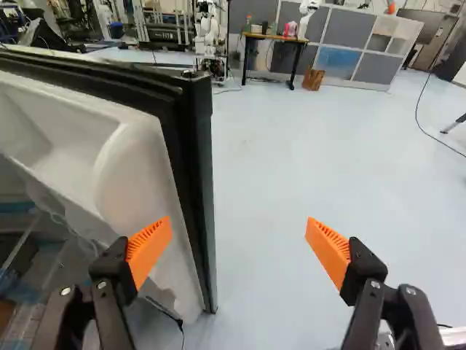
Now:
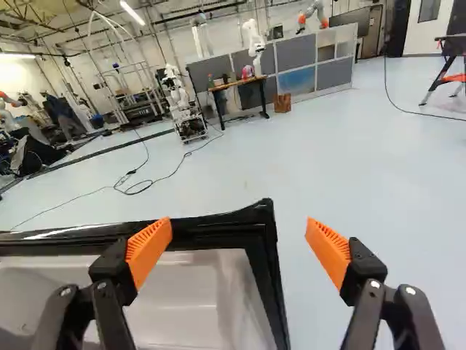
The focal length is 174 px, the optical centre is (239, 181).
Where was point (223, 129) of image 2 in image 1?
[243, 84]
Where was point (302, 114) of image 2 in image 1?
[329, 98]
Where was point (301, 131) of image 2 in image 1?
[318, 114]
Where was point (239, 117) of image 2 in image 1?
[264, 78]
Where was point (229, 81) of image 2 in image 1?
[268, 32]
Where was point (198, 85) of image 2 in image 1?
[233, 25]
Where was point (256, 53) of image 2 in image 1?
[307, 11]
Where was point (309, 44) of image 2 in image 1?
[365, 25]
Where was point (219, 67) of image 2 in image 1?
[263, 11]
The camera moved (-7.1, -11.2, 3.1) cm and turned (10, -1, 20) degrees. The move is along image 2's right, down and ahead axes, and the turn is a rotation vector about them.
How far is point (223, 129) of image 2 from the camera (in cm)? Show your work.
In image 1: (243, 84)
Lens distortion: small
Without the rotation = (243, 84) rotated by (-10, 1, -20) degrees = (220, 124)
Disparity in y = 124 - 129 = -5 px, too small to triangulate
Depth: about 329.5 cm
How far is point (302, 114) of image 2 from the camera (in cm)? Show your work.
In image 1: (329, 98)
Lens distortion: small
Without the rotation = (329, 98) rotated by (-10, 1, -20) degrees = (299, 108)
Disparity in y = 108 - 114 = -6 px, too small to triangulate
Depth: about 310.5 cm
